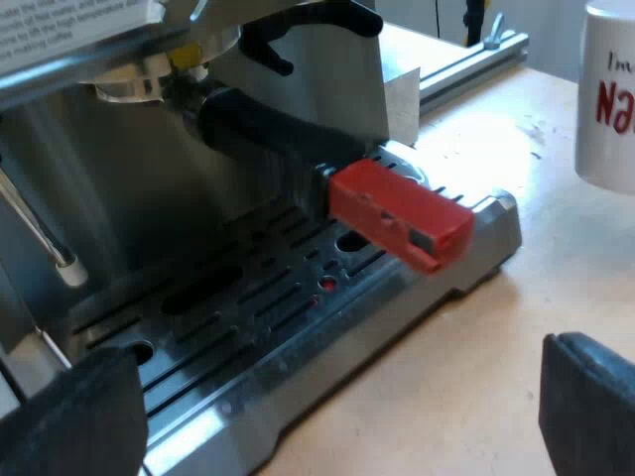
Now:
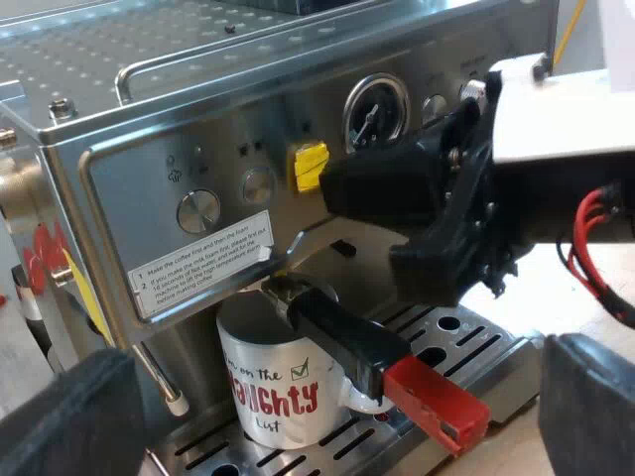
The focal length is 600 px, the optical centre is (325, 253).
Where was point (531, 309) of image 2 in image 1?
[493, 179]
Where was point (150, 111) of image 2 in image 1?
out of view
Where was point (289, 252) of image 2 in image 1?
[193, 18]
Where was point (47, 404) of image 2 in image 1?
on the gripper
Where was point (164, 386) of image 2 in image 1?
[52, 247]
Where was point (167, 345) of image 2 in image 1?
[51, 195]
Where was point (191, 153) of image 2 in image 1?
out of view
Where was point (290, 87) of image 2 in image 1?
out of view
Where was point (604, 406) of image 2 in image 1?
on the gripper
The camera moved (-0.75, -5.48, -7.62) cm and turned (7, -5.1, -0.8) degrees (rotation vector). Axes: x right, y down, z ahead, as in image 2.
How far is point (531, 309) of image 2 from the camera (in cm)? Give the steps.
Match in image 1: (493, 179)
Lens distortion: small
Without the rotation = (493, 179) rotated by (-7, 5.1, 0.8) degrees = (551, 254)
Parallax in y = 254 − 309 = -55 px
Pixels from centre = 254 − 253 = 1 px
Depth = (focal length × move down − pixels from centre × move ahead) ÷ parallax = (600 × (-5.48) − 1 × (-7.62)) ÷ (-55) = (-3288 − (-7.62)) ÷ (-55) = -3280.38 ÷ (-55) = 59.6 cm
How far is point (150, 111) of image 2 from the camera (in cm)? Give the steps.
Match in image 1: out of view, so can't triangulate
Depth by eye ≈ 22.5 cm
